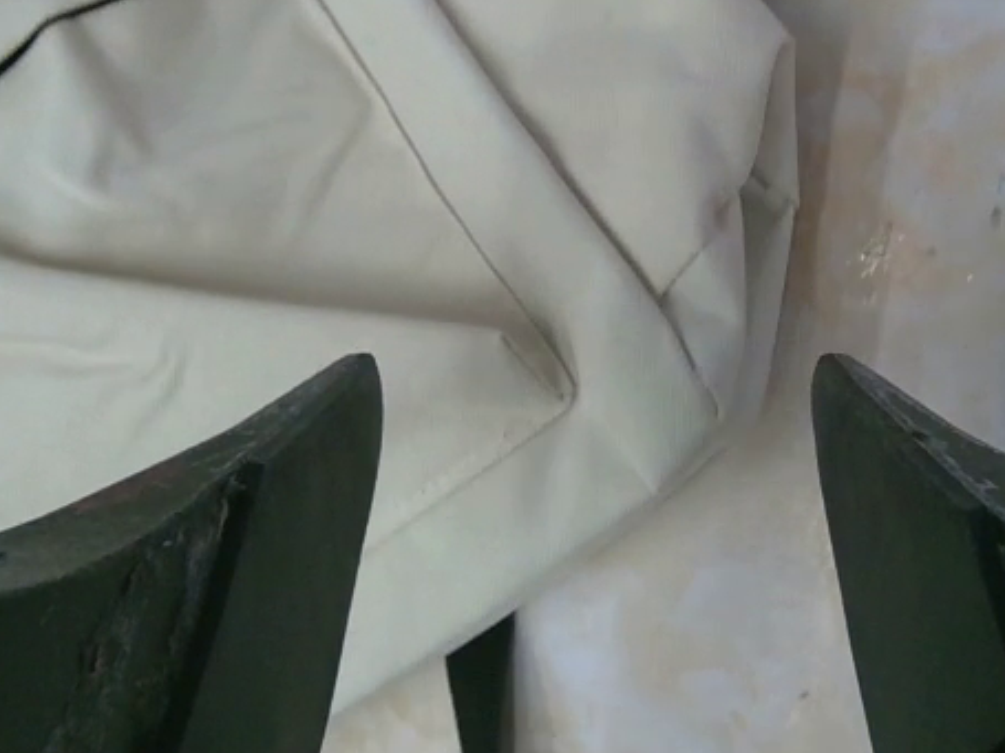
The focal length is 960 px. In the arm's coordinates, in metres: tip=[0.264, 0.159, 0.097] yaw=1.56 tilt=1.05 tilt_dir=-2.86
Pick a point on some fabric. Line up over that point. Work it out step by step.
Fabric: at (215, 80)
Going straight down, the gripper lands at: (716, 367)
Error right in the picture ~ -0.128 m
Error up in the picture ~ 0.071 m
Picture right, in the arm's axes = (cos(yaw), sin(yaw)) = (cos(1.56), sin(1.56)) = (0.011, 1.000)
Picture up, in the arm's axes = (-sin(yaw), cos(yaw)) = (-1.000, 0.011)
Move = error right * picture right + error up * picture up = -0.128 * (0.011, 1.000) + 0.071 * (-1.000, 0.011) = (-0.072, -0.127) m
Target = tip + move = (0.264, 0.159) + (-0.072, -0.127) = (0.192, 0.032) m
Distance to move = sqrt((-0.072)**2 + (-0.127)**2) = 0.146 m
Already lined up (within 0.02 m)? 0.146 >= 0.02, so no
